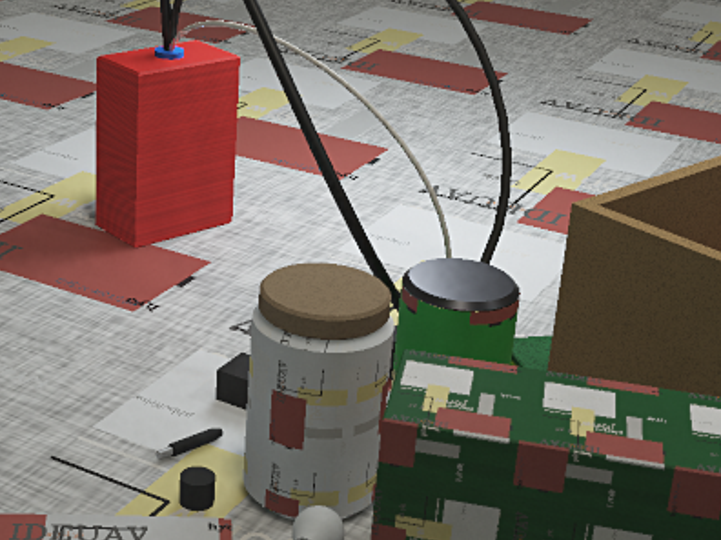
| the plug located at x=190, y=442 or pixel x=519, y=317 in front | The plug located at x=190, y=442. |
| range the jar located at x=317, y=388 to the plug located at x=190, y=442 | 13 cm. |
| depth order the cap located at x=197, y=488 vs pixel x=421, y=448 - farther | The cap located at x=197, y=488. |
| distance the cap located at x=197, y=488 to pixel x=519, y=317 | 37 cm. |
| the jar located at x=317, y=388 camera range | 78 cm. |
| estimated depth of pixel x=314, y=504 | 81 cm. |
| true distance pixel x=494, y=237 to pixel x=421, y=448 | 51 cm. |
